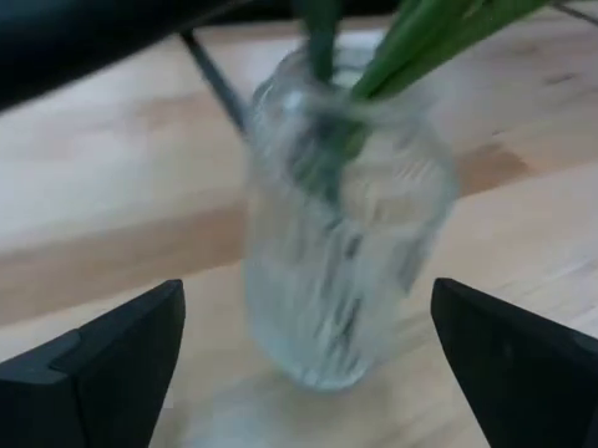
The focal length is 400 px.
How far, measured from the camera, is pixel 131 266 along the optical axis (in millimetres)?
147

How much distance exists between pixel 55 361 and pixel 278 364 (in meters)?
0.078

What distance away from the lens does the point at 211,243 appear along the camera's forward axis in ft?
0.525

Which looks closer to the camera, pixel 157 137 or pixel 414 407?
pixel 414 407

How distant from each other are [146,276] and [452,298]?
104mm

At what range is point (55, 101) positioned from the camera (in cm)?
21.7

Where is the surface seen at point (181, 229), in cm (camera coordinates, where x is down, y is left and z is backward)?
(0.2, 4.8, -16.3)

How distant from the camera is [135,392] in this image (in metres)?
0.076

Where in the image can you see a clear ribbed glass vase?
[341, 237]

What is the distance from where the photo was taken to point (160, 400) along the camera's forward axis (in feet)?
0.292

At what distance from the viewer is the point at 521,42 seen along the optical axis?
1.200 ft

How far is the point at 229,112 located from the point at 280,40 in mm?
115

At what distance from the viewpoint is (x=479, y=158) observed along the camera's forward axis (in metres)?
0.227

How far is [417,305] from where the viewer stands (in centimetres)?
15.2

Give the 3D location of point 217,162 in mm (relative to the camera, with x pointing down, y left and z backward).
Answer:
(-30, 40, -196)

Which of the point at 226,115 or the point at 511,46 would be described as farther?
the point at 511,46

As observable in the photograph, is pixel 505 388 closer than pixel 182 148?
Yes

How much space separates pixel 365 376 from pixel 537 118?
0.738 feet
